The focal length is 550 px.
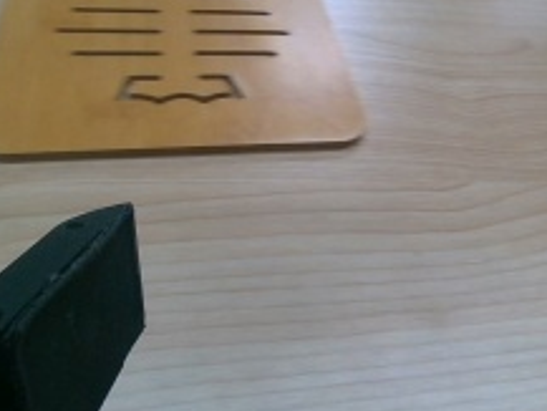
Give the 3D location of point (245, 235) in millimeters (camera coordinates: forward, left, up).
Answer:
(181, 9, -10)

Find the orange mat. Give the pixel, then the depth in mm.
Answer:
(167,44), 233 mm

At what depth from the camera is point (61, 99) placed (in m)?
0.208

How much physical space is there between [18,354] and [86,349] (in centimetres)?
1.6

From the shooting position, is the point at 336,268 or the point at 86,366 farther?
the point at 336,268

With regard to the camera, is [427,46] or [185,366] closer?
[185,366]

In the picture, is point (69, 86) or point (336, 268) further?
point (69, 86)

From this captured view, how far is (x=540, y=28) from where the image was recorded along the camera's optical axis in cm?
27.9

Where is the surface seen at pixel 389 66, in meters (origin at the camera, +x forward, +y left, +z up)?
(0.245, -0.053, 0.063)

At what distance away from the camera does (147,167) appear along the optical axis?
0.642 ft

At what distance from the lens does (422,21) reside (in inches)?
10.68

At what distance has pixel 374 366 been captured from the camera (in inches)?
6.16

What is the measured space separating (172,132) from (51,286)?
0.135m

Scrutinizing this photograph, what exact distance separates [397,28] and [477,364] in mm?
171

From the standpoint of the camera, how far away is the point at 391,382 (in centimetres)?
15.4

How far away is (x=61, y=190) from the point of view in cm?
18.7

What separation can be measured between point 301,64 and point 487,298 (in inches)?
4.86

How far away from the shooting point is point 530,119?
0.232m
